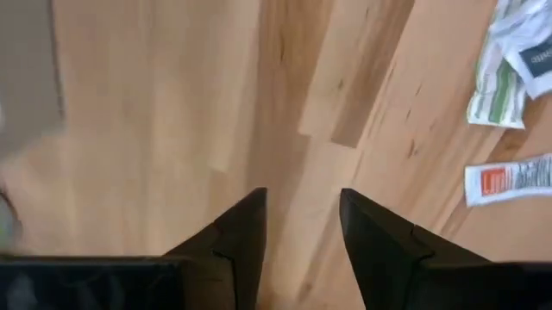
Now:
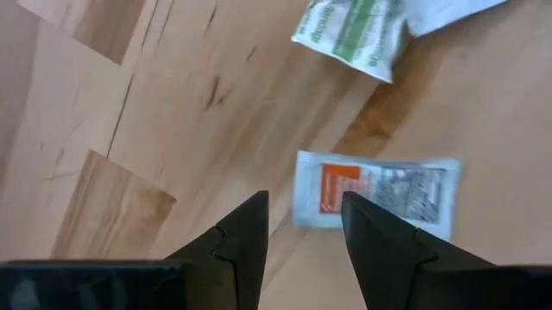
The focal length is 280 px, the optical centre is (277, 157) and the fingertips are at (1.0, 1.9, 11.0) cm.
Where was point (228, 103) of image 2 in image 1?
[420, 153]
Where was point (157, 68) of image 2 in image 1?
[377, 145]
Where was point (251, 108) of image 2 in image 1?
[433, 153]
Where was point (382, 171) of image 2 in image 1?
[519, 166]
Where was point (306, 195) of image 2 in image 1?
[472, 188]
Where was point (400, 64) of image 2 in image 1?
[524, 112]
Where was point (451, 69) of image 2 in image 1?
out of view
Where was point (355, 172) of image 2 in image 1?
[502, 170]
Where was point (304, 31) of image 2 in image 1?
[470, 114]
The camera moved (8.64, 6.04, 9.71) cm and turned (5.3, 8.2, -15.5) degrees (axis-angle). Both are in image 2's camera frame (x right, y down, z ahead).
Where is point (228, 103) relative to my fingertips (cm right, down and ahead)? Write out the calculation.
Match in image 1: (420, 153)
Lens distortion: small
Corrected for the turn = (420, 153) rotated by (-5.3, -8.2, 15.5) degrees = (367, 209)
Parallax in x = 367 - 228 = 139 px
Pixels from centre = 367 - 277 = 90 px
Depth = (focal length * move right - pixels from centre * move ahead) / parallax = (280 * 8.64 - 90 * 9.71) / 139 = (2419.2 - 873.9) / 139 = 1545.3 / 139 = 11.1 cm
Right of the camera = (x - centre x) * depth / focal length = (228 - 277) * 11.1 / 280 = -1.9 cm
Down from the camera = (y - centre y) * depth / focal length = (103 - 157) * 11.1 / 280 = -2.1 cm
Offset = (right, down, depth) - fingertips = (-1.9, -2.1, 11.1) - (1.0, 1.9, 11.0) = (-2.9, -4.0, 0.1) cm
Is that point where the fingertips would close? no
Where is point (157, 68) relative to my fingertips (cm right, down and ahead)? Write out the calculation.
Match in image 1: (377, 145)
Lens distortion: small
Corrected for the turn = (377, 145) rotated by (-5.3, -8.2, 15.5) degrees = (331, 192)
Parallax in x = 331 - 157 = 174 px
Pixels from centre = 331 - 277 = 54 px
Depth = (focal length * move right - pixels from centre * move ahead) / parallax = (280 * 8.64 - 54 * 9.71) / 174 = (2419.2 - 524.34) / 174 = 1894.86 / 174 = 10.9 cm
Right of the camera = (x - centre x) * depth / focal length = (157 - 277) * 10.9 / 280 = -4.7 cm
Down from the camera = (y - centre y) * depth / focal length = (68 - 157) * 10.9 / 280 = -3.5 cm
Offset = (right, down, depth) - fingertips = (-4.7, -3.5, 10.9) - (1.0, 1.9, 11.0) = (-5.7, -5.4, -0.1) cm
Is that point where the fingertips would close? no
